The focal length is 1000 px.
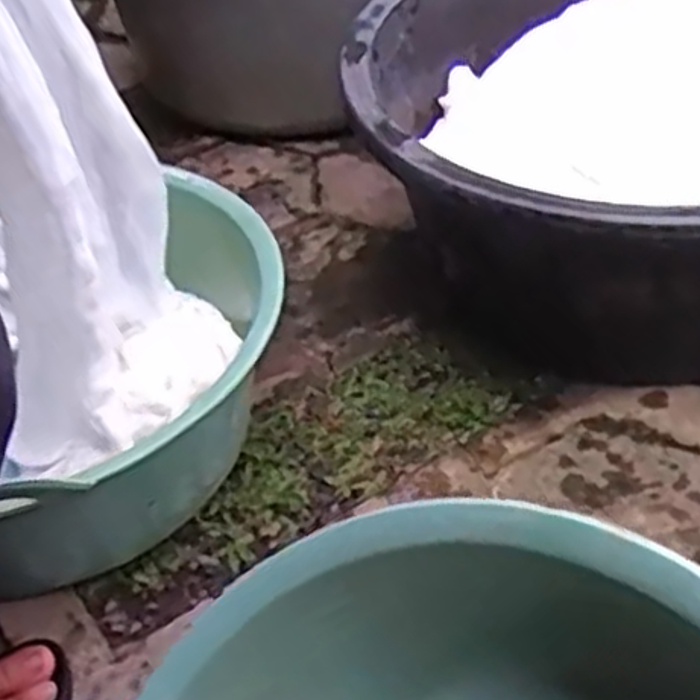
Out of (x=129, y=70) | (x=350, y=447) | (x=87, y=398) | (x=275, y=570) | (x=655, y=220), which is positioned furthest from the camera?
(x=129, y=70)

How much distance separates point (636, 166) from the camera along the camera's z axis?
2.810 ft

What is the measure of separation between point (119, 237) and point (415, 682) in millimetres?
471

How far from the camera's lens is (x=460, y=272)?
0.909 m

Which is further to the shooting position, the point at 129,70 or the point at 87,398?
the point at 129,70

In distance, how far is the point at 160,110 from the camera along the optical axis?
1246mm

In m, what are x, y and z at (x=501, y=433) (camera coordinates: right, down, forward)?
(0.125, 0.069, 0.816)

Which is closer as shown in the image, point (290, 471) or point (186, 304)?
point (290, 471)

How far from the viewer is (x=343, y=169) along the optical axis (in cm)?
111.2

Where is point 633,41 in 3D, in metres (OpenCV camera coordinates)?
(0.246, -0.267, 0.855)

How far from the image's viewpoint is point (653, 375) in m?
0.842

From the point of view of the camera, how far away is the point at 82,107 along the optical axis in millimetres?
764

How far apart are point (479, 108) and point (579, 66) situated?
3.77 inches

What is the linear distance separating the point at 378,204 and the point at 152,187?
0.284 m

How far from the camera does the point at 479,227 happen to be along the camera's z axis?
88.6 centimetres

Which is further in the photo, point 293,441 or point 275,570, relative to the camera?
point 293,441

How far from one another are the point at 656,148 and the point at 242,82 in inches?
21.37

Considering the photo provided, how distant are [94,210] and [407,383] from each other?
1.000ft

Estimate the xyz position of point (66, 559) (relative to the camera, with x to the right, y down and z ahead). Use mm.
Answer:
(-189, 140, 679)

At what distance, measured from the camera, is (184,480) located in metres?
0.699

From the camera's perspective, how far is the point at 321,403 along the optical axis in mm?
856

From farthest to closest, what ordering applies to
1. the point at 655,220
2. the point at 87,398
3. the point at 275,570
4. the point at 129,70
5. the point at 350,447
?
the point at 129,70, the point at 350,447, the point at 87,398, the point at 655,220, the point at 275,570

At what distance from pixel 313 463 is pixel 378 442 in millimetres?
56
